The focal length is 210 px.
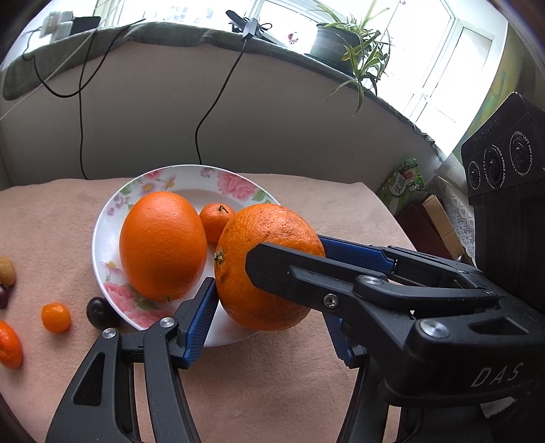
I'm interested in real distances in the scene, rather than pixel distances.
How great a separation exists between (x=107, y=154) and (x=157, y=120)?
0.375 ft

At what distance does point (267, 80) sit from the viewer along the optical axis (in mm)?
307

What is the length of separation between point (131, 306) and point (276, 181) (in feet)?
0.81

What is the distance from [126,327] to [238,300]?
0.336 feet

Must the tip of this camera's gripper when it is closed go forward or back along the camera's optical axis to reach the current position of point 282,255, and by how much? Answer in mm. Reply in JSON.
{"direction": "back", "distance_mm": 55}

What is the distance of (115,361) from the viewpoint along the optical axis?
0.05 meters

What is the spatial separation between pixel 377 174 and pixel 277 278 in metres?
0.73

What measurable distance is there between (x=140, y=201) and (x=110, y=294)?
0.213 ft

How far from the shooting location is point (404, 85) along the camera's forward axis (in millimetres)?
1174

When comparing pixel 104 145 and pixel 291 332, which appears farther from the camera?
pixel 104 145

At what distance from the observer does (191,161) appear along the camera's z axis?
37.7 centimetres

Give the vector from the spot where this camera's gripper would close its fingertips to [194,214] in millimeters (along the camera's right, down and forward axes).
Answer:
(-50, -43, 4)

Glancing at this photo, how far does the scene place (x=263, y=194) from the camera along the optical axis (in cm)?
21.7

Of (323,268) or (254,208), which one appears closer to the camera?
(323,268)

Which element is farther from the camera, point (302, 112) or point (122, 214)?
point (302, 112)

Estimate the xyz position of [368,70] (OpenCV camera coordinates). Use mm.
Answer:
(169, -265, 252)

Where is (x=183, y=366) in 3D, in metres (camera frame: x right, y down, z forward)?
(-0.031, 0.051, 0.059)

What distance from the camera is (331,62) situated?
1.152 feet

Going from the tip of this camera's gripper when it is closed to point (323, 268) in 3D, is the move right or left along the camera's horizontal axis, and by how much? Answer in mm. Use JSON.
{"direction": "right", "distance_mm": 19}

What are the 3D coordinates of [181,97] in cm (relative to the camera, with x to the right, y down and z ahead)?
(-14.3, -21.2, 27.6)

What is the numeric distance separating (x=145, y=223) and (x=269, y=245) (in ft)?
0.26

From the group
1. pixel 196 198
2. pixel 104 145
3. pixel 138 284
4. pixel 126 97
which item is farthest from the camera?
pixel 104 145

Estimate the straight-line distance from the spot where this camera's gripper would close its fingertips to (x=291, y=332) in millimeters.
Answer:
63

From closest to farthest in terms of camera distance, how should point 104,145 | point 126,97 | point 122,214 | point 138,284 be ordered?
point 138,284 < point 122,214 < point 126,97 < point 104,145

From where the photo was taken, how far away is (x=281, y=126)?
1.300 ft

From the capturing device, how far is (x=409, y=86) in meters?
1.19

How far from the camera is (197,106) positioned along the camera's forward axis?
0.981 ft
